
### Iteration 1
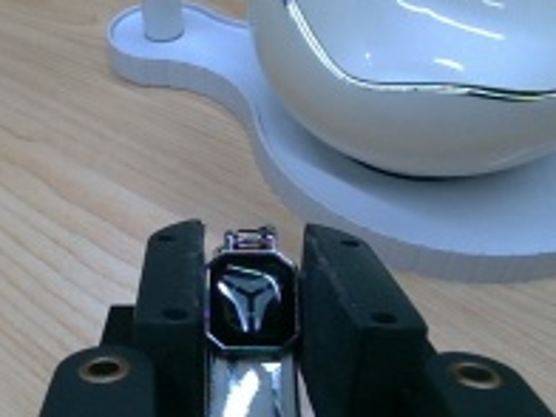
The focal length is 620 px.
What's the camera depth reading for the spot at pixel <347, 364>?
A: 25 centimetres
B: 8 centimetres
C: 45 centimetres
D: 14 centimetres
B
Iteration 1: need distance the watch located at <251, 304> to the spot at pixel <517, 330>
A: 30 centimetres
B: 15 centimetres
B
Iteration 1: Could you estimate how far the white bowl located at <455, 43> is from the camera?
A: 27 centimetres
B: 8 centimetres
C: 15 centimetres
A

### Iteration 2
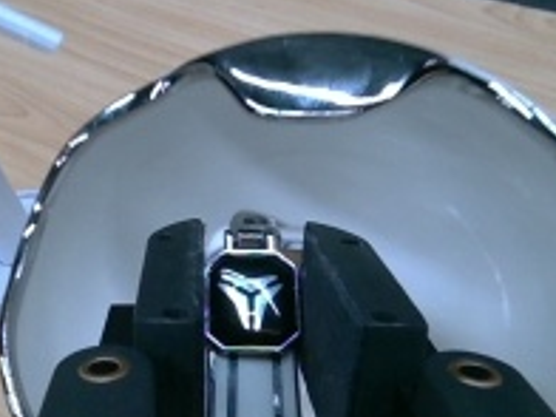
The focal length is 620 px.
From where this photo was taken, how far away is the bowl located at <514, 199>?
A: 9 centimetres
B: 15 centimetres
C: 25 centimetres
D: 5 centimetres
B
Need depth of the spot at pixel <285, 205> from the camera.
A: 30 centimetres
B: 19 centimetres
B
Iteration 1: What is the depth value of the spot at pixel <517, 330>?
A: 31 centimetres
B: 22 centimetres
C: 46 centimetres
B

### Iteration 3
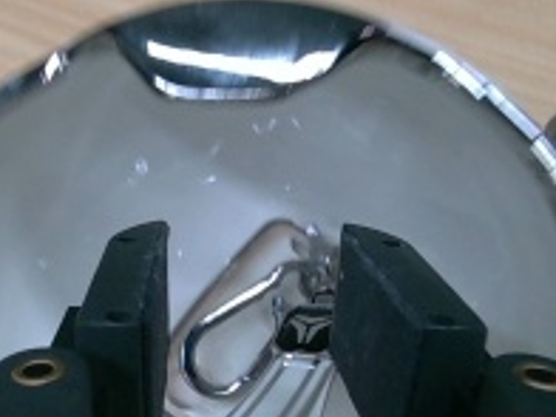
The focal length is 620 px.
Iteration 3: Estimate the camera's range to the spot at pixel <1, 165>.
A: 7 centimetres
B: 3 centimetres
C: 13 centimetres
C
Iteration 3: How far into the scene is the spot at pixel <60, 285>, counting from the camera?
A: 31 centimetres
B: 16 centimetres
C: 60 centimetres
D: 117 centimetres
B
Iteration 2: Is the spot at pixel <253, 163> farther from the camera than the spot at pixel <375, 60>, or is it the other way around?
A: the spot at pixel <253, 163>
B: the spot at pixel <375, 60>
A
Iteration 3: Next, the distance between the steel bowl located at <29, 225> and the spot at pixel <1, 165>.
2 centimetres.
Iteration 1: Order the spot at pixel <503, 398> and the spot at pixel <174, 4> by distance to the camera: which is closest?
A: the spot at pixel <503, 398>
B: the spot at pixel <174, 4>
A
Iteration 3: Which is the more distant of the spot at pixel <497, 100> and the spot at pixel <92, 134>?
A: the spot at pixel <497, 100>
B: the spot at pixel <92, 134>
B
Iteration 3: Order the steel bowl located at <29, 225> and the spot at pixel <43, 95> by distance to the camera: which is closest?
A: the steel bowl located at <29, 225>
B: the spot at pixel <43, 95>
B
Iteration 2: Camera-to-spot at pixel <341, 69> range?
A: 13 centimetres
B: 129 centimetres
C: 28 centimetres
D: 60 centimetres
A
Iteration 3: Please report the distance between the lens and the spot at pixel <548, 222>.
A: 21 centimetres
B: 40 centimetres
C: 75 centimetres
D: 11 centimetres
D
